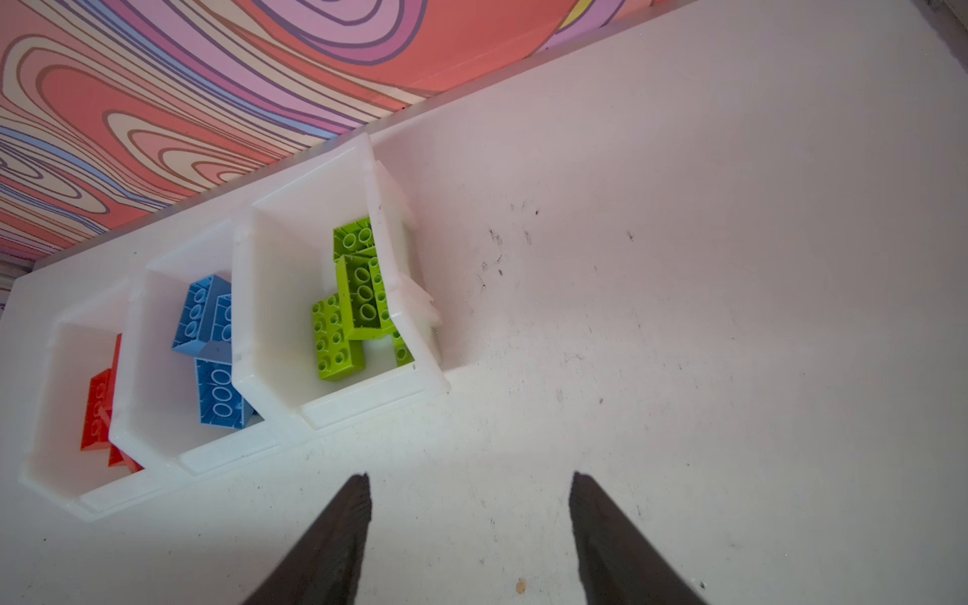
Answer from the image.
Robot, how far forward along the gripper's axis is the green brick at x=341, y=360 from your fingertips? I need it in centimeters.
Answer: Approx. 16.0cm.
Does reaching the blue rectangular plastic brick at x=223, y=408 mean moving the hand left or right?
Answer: Left.
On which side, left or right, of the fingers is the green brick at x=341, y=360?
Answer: Left.
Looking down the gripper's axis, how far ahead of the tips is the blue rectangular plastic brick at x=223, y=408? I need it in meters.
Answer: Approx. 0.143m.
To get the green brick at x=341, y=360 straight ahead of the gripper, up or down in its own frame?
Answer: Down.
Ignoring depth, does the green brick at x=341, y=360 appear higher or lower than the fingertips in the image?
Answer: Higher.
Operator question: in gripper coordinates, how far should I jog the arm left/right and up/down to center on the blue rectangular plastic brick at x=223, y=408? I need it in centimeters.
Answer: Left: 18.7cm, down: 10.3cm.
